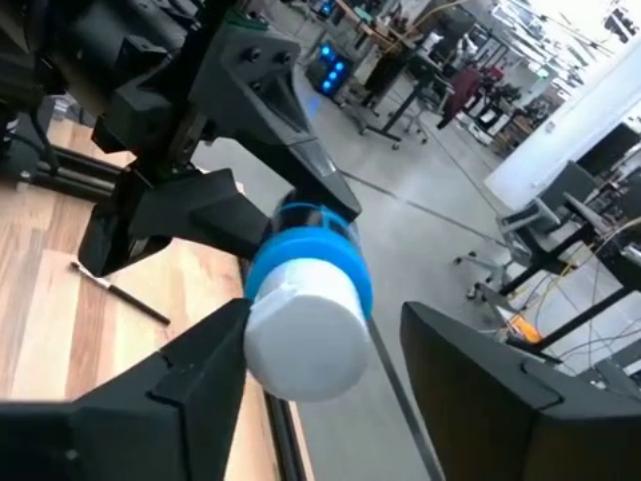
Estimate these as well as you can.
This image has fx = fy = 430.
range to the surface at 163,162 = 19.2 cm
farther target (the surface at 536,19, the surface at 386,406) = The surface at 536,19
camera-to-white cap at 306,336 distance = 9.2 cm
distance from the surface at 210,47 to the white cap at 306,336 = 11.1 cm
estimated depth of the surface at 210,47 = 14.9 cm
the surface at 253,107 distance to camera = 15.6 cm
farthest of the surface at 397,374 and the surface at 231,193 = The surface at 397,374
